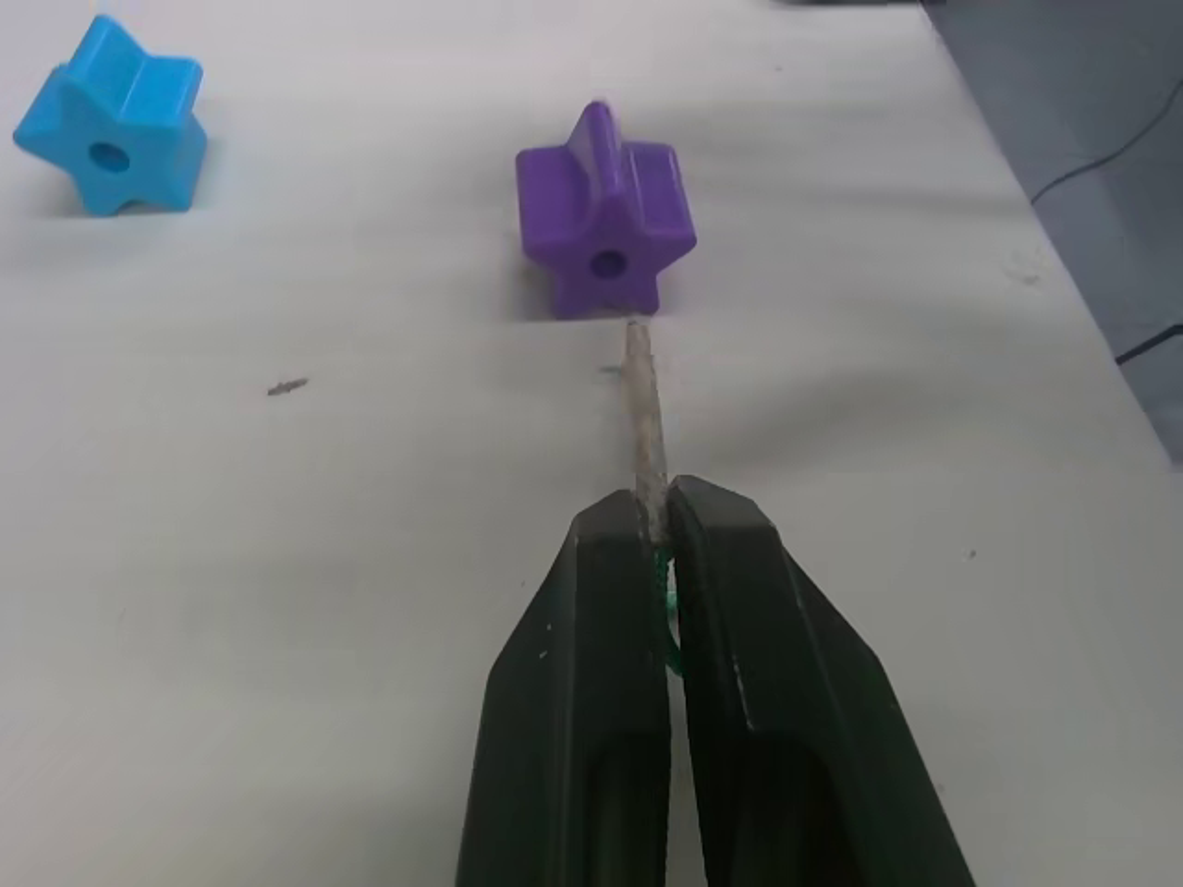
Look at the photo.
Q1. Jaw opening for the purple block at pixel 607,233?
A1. about 0.033 m

